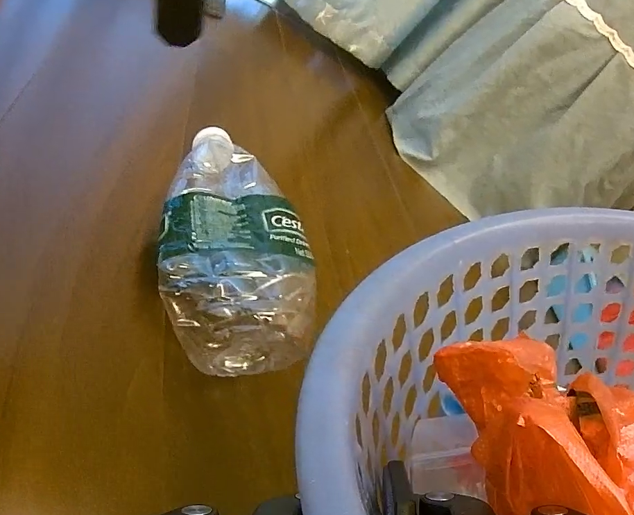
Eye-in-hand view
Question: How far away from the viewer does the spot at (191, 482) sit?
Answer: Approx. 0.230 m

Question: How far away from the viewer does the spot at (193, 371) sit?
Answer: Approx. 0.278 m

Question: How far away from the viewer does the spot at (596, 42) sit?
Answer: Approx. 0.647 m

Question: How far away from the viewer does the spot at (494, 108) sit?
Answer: Approx. 0.734 m

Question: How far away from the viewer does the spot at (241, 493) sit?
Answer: Approx. 0.240 m

